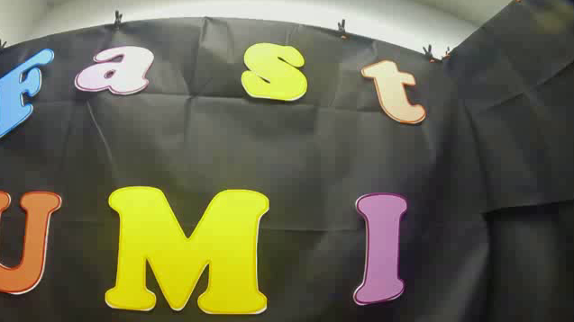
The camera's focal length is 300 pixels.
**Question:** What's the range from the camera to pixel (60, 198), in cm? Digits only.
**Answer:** 50.9

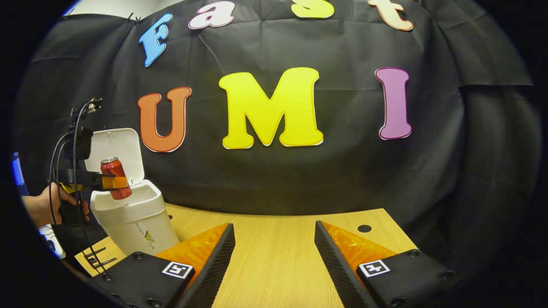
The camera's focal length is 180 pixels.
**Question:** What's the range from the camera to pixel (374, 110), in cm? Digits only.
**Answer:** 53.7

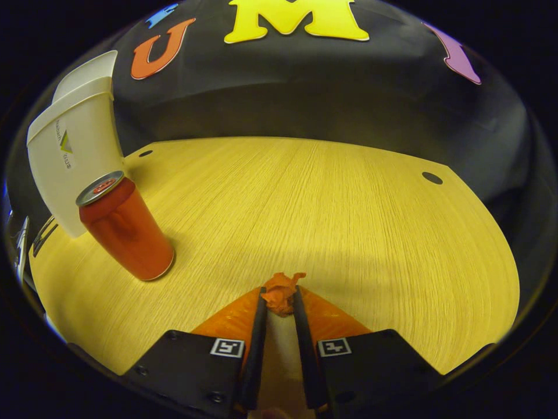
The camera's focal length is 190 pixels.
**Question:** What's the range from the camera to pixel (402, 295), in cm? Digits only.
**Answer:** 13.3

